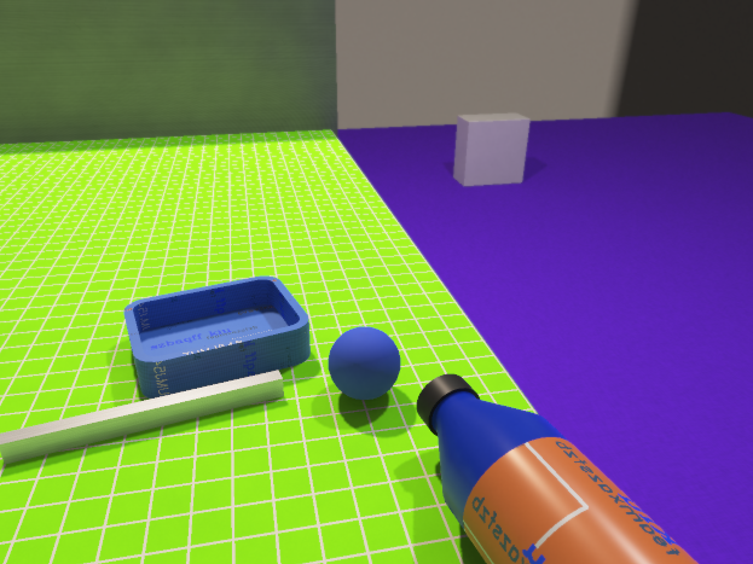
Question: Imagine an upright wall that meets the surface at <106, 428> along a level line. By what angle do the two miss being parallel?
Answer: Approx. 0°

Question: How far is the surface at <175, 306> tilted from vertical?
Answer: Approx. 0°

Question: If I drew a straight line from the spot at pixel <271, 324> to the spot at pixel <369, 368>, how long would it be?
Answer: Approx. 12 cm

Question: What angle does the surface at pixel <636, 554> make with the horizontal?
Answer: Approx. 4°

